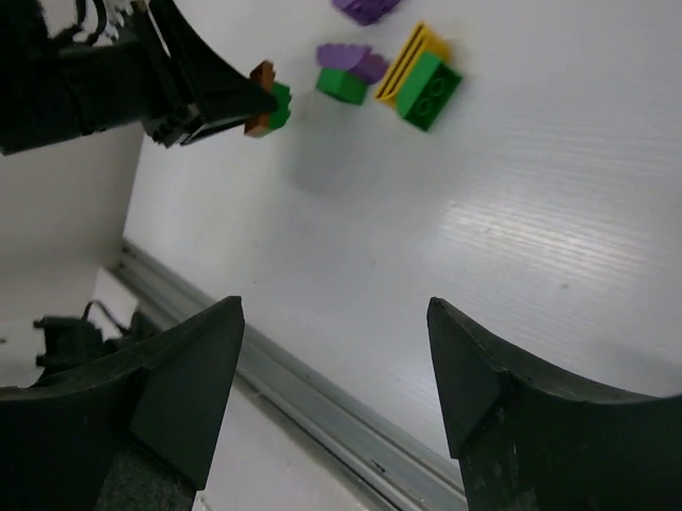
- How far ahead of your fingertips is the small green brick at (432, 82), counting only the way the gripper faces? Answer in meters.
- Around 0.198 m.
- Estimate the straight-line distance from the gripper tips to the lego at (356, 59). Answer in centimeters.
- Around 25.6 cm.
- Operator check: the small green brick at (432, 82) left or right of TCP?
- Right.
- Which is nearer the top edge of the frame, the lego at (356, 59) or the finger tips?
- The lego at (356, 59).
